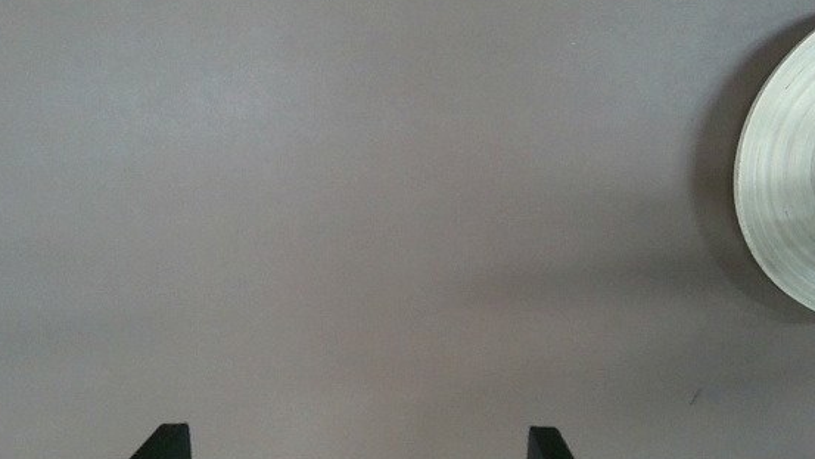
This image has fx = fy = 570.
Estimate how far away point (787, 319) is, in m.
0.573
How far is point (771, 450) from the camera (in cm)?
59.9
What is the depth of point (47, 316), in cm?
59.3
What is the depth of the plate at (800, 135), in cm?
51.6
